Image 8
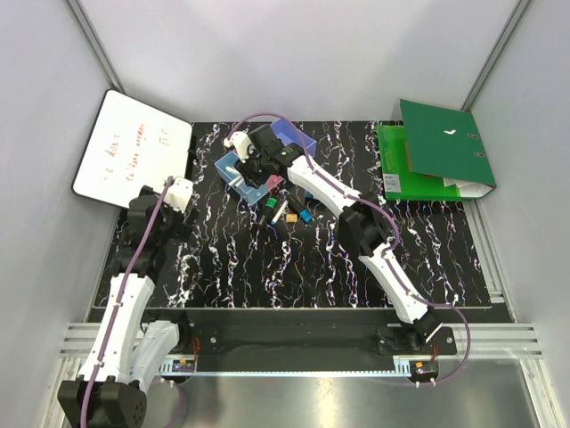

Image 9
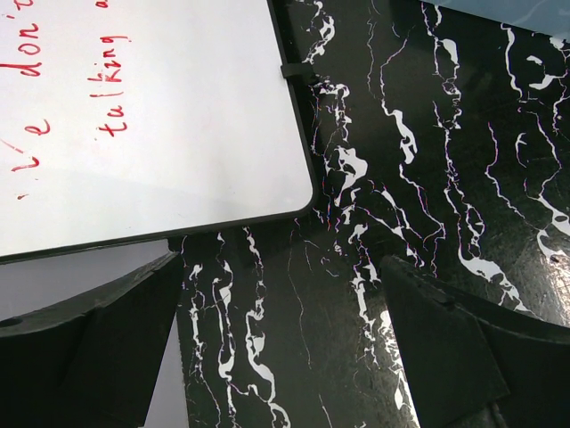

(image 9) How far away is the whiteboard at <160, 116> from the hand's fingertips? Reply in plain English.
21.7 centimeters.
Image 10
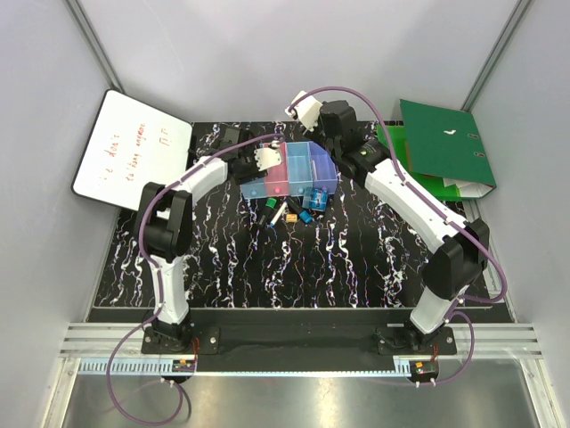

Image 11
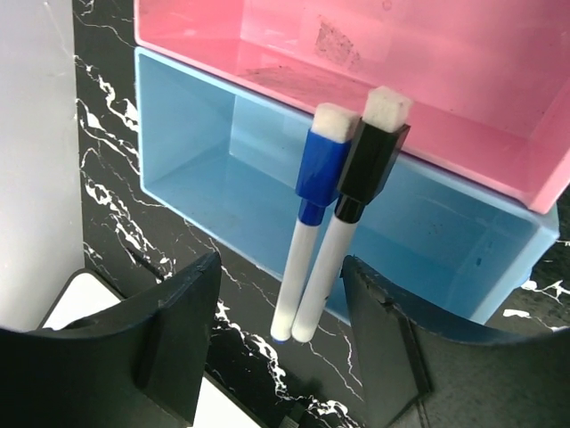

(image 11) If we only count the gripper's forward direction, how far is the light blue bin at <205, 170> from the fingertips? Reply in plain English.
7.8 centimeters ahead.
